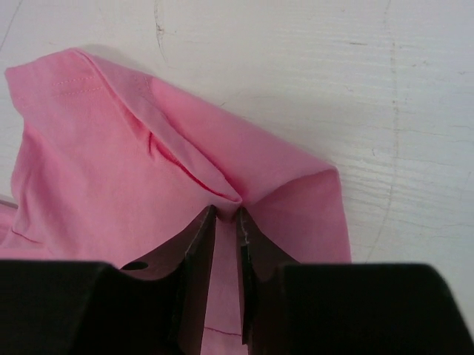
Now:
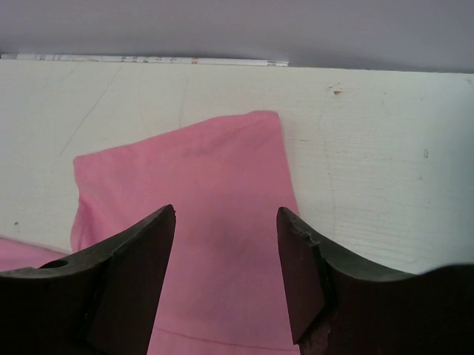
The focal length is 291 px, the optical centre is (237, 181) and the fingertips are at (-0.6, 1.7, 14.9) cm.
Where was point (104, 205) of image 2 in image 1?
[56, 143]
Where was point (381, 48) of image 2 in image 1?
out of view
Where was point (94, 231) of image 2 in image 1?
[46, 177]
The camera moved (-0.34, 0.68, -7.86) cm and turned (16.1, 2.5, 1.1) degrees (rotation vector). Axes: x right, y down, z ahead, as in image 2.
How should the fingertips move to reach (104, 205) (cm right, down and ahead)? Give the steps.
In image 1: (56, 143)
Lens distortion: small
Corrected for the turn = (56, 143) rotated by (-16.1, -2.5, -1.1) degrees = (37, 229)
Disparity in x = 37 - 104 = -67 px
Pixels from centre = 37 - 237 = -200 px
Depth = (focal length * move right - pixels from centre * move ahead) / disparity = (291 * (-0.34) - (-200) * (-7.86)) / (-67) = (-98.94 - 1572) / (-67) = -1670.94 / (-67) = 24.9 cm
Right of the camera = (x - centre x) * depth / focal length = (104 - 237) * 24.9 / 291 = -11.4 cm
Down from the camera = (y - centre y) * depth / focal length = (205 - 181) * 24.9 / 291 = 2.1 cm
Offset = (right, down, depth) - fingertips = (-11.4, 2.1, 24.9) - (-0.6, 1.7, 14.9) = (-10.8, 0.4, 10.0) cm
Between the fingers? no
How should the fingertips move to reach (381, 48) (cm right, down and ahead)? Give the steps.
In image 1: out of view, so can't triangulate
Depth by eye ~ 21.6 cm
Right of the camera ~ 10.8 cm
Down from the camera ~ -10.1 cm
Offset = (right, down, depth) - fingertips = (10.8, -10.1, 21.6) - (-0.6, 1.7, 14.9) = (11.4, -11.8, 6.7) cm
Between the fingers? no
